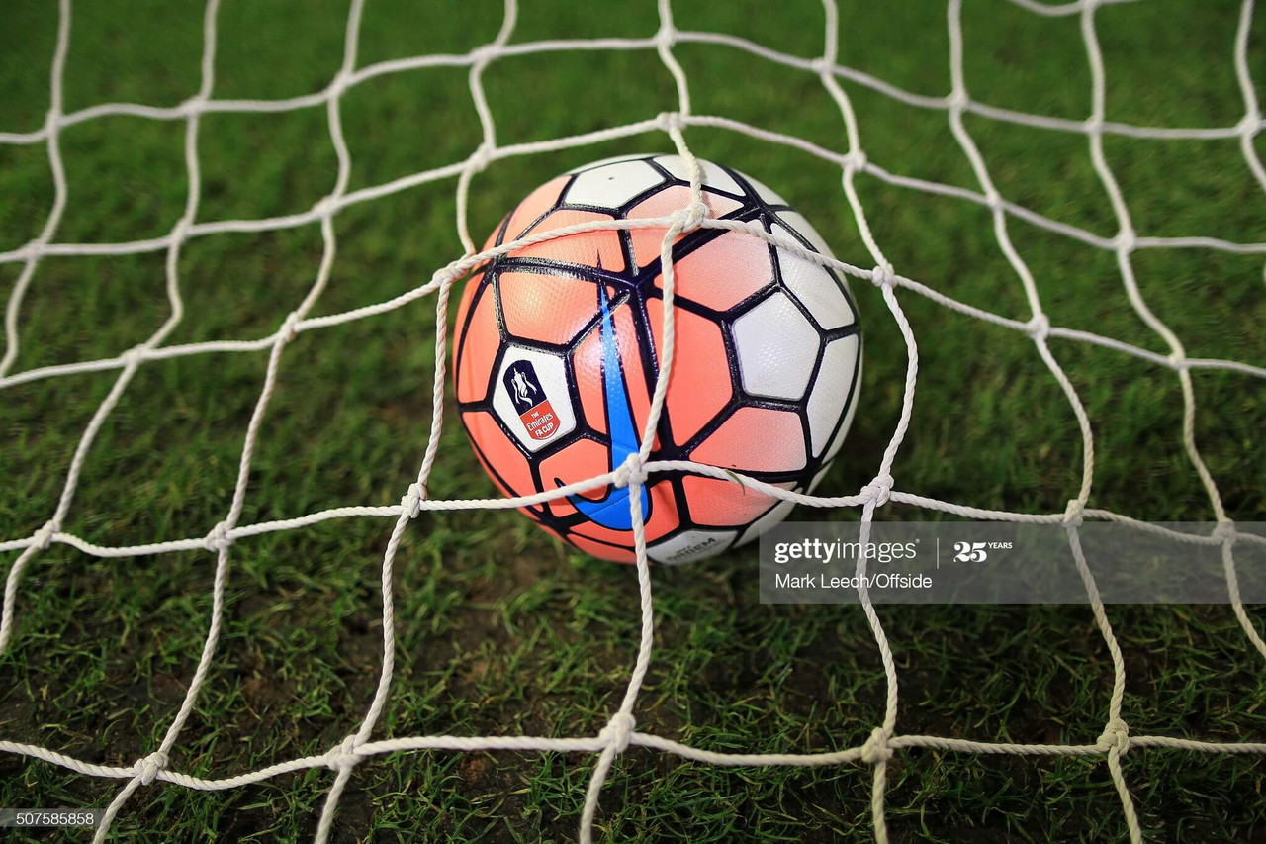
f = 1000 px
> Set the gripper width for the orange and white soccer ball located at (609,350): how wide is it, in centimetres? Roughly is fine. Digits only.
22
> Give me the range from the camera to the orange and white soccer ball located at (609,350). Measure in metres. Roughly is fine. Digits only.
0.52
